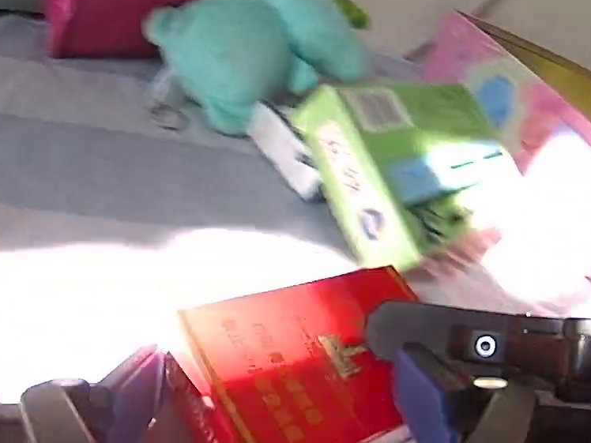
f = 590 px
which farther the pink patterned box near x=580, y=214 or the green carton near x=396, y=153 = pink patterned box
measured depth of the red box near x=282, y=392 (cm) = 13.7
the green carton near x=396, y=153 width estimate (cm) = 7.5
